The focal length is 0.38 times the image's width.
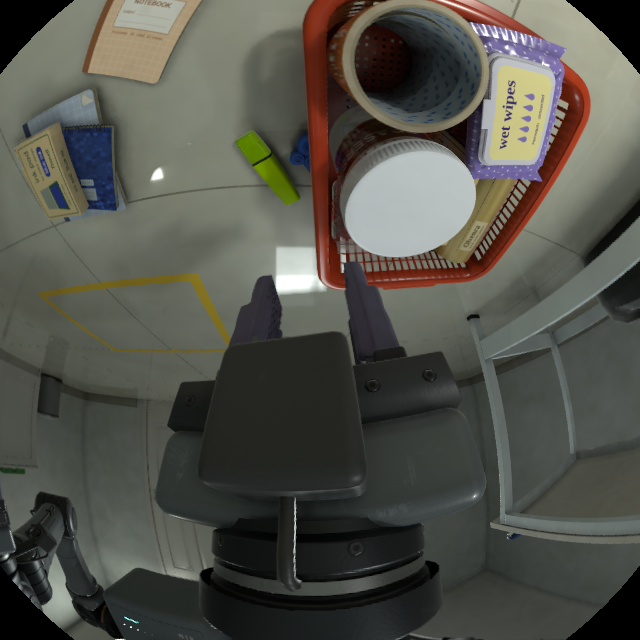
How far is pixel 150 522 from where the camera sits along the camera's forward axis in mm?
1372

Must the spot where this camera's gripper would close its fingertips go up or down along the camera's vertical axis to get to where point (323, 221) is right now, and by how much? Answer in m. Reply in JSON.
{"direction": "up", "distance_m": 0.071}

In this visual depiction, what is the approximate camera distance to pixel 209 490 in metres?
0.048

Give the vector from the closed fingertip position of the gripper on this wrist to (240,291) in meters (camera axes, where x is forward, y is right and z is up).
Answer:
(0.315, -0.155, 0.036)

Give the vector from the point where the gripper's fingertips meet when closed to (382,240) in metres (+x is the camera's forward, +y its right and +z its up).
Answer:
(0.026, 0.056, 0.042)

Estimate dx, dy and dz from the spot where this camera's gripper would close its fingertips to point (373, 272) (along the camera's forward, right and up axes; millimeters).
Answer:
(175, 81, 45)

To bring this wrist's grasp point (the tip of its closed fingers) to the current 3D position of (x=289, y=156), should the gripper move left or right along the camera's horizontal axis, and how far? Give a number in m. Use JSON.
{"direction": "left", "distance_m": 0.029}

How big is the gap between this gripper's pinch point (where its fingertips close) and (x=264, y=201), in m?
0.197

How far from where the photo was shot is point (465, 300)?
60.3 centimetres

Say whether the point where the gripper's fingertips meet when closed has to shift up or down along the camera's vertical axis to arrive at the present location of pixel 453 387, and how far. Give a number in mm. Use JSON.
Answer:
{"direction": "down", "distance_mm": 42}

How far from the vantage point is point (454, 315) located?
0.694m

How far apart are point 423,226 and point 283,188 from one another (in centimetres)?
17.3

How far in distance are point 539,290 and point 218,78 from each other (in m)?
0.960

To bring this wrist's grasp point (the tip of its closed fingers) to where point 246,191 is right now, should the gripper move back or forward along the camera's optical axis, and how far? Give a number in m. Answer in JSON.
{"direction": "forward", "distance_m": 0.110}

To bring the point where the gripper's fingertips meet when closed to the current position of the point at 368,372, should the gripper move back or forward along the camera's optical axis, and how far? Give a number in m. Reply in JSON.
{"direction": "back", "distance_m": 0.085}

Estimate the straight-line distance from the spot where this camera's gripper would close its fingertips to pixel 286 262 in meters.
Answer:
0.267

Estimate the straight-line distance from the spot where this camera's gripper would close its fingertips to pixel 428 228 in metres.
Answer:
0.107

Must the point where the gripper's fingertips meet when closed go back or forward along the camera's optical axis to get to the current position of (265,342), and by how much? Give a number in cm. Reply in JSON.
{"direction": "back", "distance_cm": 9.9}

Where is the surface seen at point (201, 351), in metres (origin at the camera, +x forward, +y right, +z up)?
(0.768, -0.410, -0.109)

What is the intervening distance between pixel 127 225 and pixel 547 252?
865mm
